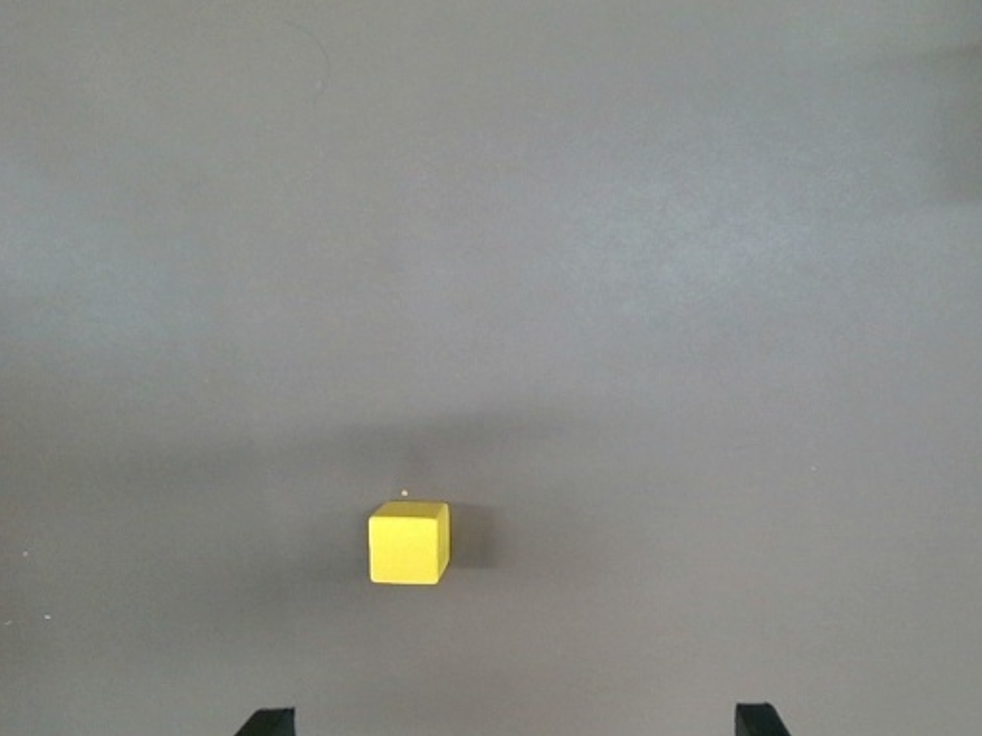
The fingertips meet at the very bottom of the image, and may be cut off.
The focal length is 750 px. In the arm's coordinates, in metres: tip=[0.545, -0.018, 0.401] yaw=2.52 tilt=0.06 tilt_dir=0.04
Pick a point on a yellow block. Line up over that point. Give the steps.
Yellow block: pixel (410, 531)
Going straight down, the gripper lands at: (573, 445)
Gap right in the picture ≈ -0.113 m
Gap up in the picture ≈ -0.053 m
Picture right, in the arm's axes = (cos(yaw), sin(yaw)) = (cos(2.52), sin(2.52)) = (-0.813, 0.582)
Picture up, in the arm's axes = (-sin(yaw), cos(yaw)) = (-0.582, -0.813)
Move = gap right * picture right + gap up * picture up = -0.113 * (-0.813, 0.582) + (-0.053) * (-0.582, -0.813) = (0.123, -0.023) m
Goal = tip + move = (0.545, -0.018) + (0.123, -0.023) = (0.668, -0.041) m
Distance to move = sqrt(0.123^2 + (-0.023)^2) = 0.125 m
Lined up before moving (within 0.02 m)? 0.125 >= 0.02, so no
